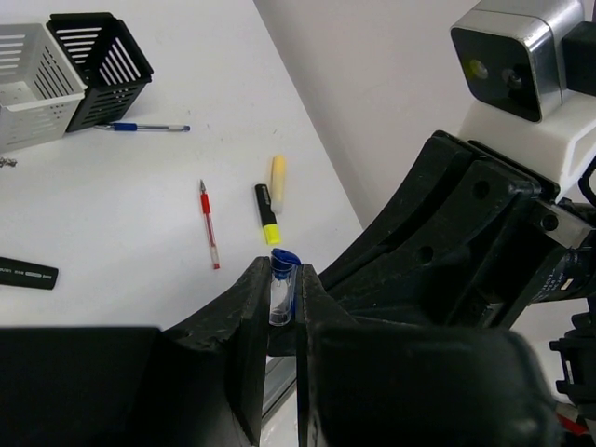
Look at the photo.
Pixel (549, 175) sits 14 cm from the camera.
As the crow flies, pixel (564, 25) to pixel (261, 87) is 64 cm.
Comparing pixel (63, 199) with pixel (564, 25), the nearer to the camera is pixel (564, 25).
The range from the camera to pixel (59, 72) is 38 cm.
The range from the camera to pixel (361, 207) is 82 cm.
